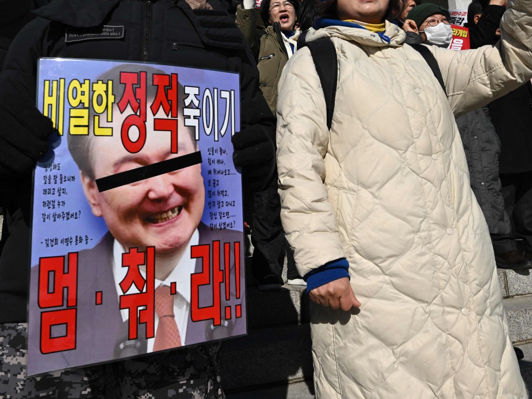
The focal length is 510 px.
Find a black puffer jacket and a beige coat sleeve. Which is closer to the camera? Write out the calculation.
Black puffer jacket: at (108, 32), depth ≈ 101.1 cm
Beige coat sleeve: at (305, 166), depth ≈ 116.4 cm
Comparison: 101.1 < 116.4
Closer: black puffer jacket
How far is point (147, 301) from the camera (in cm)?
91.4
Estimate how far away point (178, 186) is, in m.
0.948
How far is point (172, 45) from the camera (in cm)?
104.9
